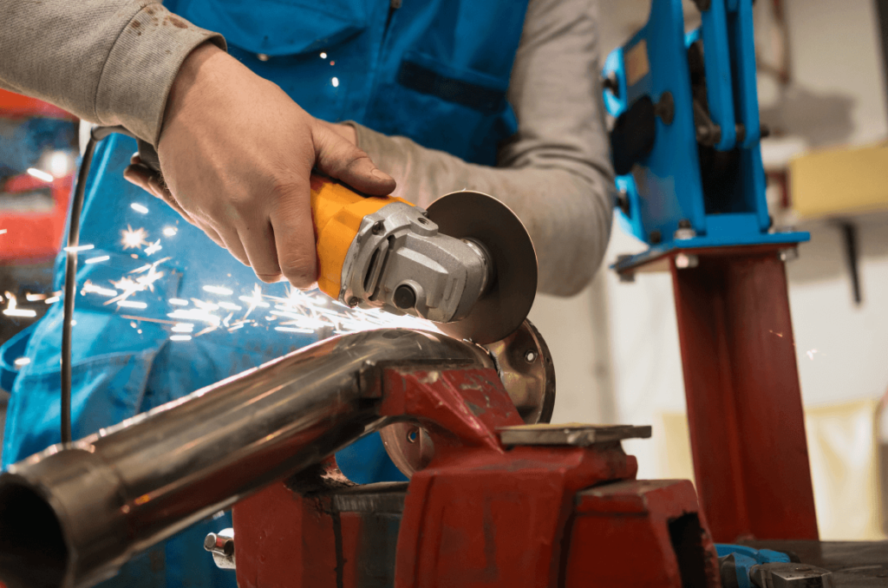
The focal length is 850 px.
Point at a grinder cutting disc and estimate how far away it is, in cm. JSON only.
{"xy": [504, 258], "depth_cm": 63.8}
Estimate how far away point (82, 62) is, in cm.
64.1
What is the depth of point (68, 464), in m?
0.435
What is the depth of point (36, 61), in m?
0.654
